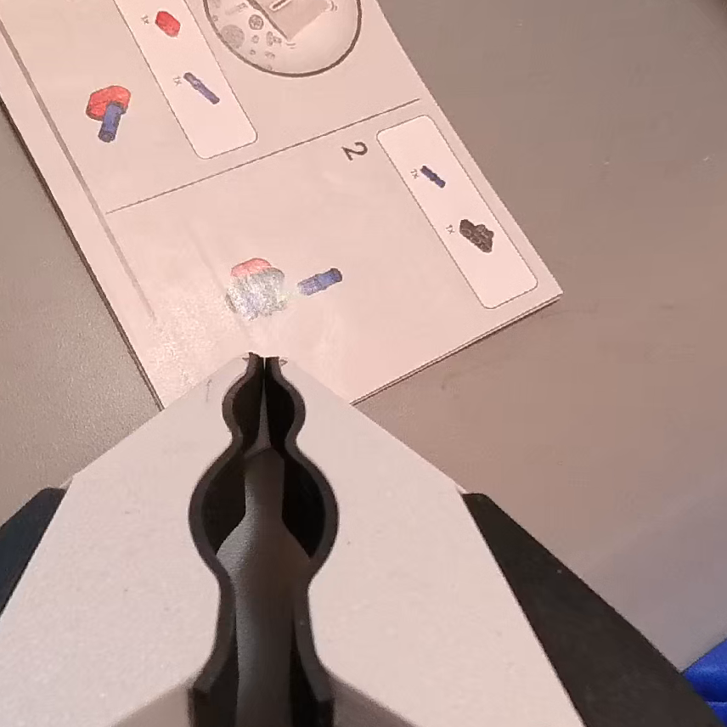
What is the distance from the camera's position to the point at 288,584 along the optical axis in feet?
0.457

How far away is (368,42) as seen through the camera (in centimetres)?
19.7

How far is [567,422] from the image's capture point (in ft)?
0.569

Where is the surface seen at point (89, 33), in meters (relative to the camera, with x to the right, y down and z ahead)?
(-0.070, -0.082, 0.172)

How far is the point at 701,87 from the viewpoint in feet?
0.749

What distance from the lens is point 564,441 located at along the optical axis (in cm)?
17.2

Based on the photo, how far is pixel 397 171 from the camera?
0.607 ft

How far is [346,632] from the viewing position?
7.3 centimetres

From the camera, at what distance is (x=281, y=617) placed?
13.6 cm

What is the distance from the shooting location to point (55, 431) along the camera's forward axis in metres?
0.136

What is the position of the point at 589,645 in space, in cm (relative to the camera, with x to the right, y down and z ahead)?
(2.4, 3.1, 7.6)

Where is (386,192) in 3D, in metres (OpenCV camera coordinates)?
(0.004, -0.042, 0.182)
